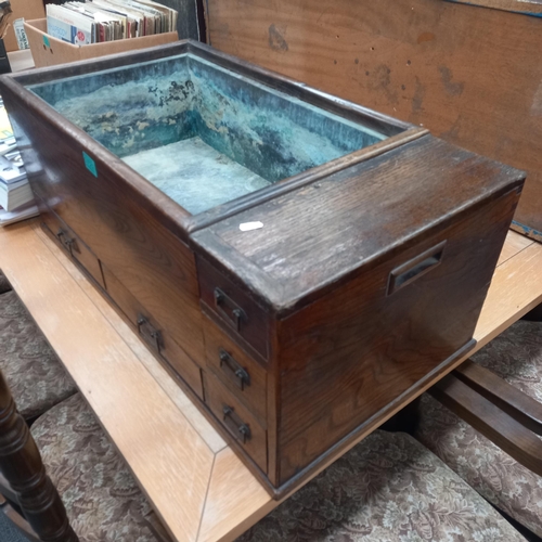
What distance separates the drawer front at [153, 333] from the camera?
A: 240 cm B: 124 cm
B: 124 cm
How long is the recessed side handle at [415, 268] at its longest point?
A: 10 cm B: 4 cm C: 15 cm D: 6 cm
A: 10 cm
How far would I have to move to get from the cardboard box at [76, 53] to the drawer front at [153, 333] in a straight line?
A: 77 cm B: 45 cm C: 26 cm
A: 77 cm
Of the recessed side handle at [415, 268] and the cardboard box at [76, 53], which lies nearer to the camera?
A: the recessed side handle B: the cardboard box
A: the recessed side handle
